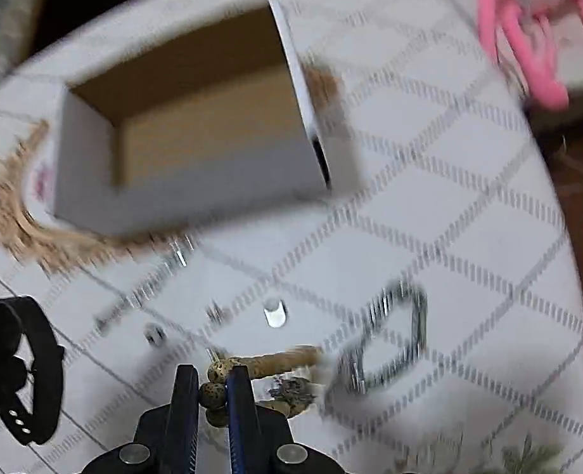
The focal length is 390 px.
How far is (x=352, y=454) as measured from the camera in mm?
216

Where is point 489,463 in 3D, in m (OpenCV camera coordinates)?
(0.135, 0.135, 0.196)

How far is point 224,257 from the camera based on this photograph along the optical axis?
0.895 ft

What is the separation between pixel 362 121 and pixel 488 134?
96 mm

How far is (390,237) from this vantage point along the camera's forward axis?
0.826ft

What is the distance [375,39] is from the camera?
0.980 feet

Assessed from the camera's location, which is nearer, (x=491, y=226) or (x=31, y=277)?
(x=491, y=226)

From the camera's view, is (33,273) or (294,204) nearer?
(294,204)

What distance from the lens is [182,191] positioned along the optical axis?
0.252m

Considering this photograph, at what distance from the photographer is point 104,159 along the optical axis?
28.9 cm

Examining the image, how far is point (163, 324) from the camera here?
0.268m

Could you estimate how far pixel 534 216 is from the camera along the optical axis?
233 millimetres

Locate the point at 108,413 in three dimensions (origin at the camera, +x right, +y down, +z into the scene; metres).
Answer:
(-0.138, 0.136, 0.256)

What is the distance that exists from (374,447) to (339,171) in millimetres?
184

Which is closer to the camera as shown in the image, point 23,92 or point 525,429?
point 525,429

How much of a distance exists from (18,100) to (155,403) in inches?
16.82

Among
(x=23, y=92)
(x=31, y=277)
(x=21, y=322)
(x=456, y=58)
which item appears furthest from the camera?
(x=23, y=92)

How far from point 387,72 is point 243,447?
11.34 inches

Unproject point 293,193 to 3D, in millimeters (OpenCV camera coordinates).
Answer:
(2, -30, 275)

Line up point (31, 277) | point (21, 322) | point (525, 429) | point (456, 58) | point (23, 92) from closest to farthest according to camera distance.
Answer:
point (21, 322) → point (525, 429) → point (456, 58) → point (31, 277) → point (23, 92)

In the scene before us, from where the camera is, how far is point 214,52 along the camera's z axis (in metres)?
0.283

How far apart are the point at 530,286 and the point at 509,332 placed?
1.32 inches

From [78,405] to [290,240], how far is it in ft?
0.711
